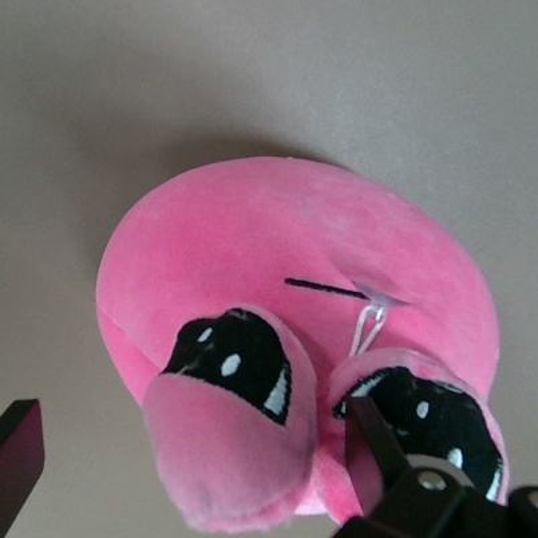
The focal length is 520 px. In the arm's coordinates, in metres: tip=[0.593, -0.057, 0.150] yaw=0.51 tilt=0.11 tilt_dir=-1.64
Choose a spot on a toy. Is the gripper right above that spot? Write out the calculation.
Toy: pixel (271, 287)
Where the gripper would land: (193, 407)
Gap right in the picture ≈ 0.026 m
Gap up in the picture ≈ 0.020 m
Picture right, in the arm's axes = (cos(yaw), sin(yaw)) = (cos(0.51), sin(0.51)) = (0.873, 0.488)
Picture up, in the arm's axes = (-sin(yaw), cos(yaw)) = (-0.488, 0.873)
Move = gap right × picture right + gap up × picture up = 0.026 × (0.873, 0.488) + 0.020 × (-0.488, 0.873) = (0.013, 0.030) m
New position = tip + move = (0.593, -0.057) + (0.013, 0.030) = (0.606, -0.027) m
Distance to move = √(0.013² + 0.030²) = 0.033 m
Lined up (within 0.02 m)? 0.033 ≥ 0.02, so no
